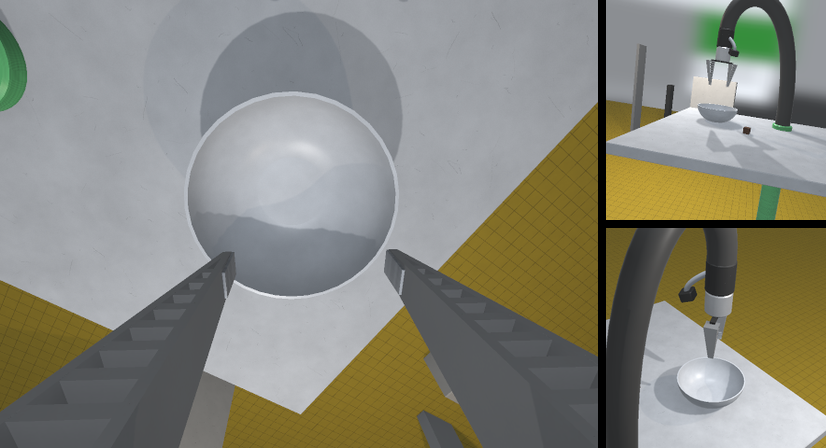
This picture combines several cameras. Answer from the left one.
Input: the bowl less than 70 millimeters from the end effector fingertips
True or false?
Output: False.
